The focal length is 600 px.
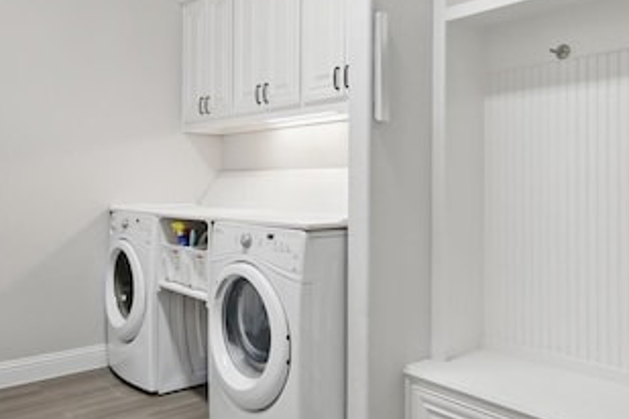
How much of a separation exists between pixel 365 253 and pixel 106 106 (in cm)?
215

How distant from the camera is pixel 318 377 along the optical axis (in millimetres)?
2168

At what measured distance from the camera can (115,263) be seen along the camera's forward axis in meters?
3.47

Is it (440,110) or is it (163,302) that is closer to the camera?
(440,110)

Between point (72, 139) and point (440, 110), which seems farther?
point (72, 139)

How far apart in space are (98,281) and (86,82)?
3.82 ft

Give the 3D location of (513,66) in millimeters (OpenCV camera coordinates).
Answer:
(775, -561, 2314)

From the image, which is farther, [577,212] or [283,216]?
[283,216]

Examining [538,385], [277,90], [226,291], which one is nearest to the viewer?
[538,385]

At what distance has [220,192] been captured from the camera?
391 cm

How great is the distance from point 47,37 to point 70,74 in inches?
8.9

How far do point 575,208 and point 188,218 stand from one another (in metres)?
1.70

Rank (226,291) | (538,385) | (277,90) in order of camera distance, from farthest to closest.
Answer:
(277,90) > (226,291) > (538,385)

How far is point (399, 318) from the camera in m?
2.24

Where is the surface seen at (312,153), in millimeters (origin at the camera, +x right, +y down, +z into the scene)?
(-10, -315, 3330)

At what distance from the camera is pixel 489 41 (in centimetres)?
238

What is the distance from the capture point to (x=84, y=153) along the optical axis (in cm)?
349

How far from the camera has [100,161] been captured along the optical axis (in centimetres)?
355

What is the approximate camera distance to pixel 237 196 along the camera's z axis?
3.75 meters

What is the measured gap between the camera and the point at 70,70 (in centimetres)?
342

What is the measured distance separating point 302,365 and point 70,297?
191 centimetres

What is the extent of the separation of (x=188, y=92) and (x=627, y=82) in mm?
2596

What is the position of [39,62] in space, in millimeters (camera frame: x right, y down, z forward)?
(-1515, -820, 3315)
